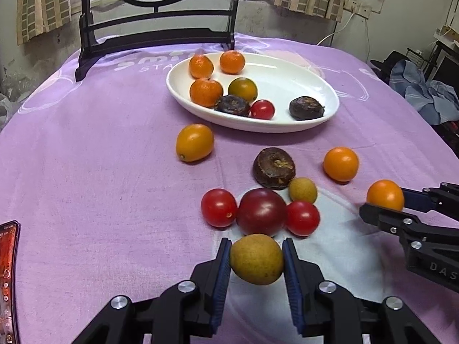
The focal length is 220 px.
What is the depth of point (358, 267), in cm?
17.5
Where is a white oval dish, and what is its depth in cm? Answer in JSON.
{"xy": [296, 82], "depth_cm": 37.0}
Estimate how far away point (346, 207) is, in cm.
21.6
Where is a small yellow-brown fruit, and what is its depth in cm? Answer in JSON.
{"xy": [256, 259], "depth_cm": 10.2}
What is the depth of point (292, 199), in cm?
20.3
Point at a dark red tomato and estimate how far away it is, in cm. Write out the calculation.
Location: (261, 211)
Opposite edges: (237, 210), (286, 213)
Size in the image = sqrt((286 - 237)**2 + (213 - 210)**2) = 49 px
Physical size ~ 3.6 cm
Depth = focal length * physical size / size in the image = 220 * 3.6 / 49 = 16.2 cm
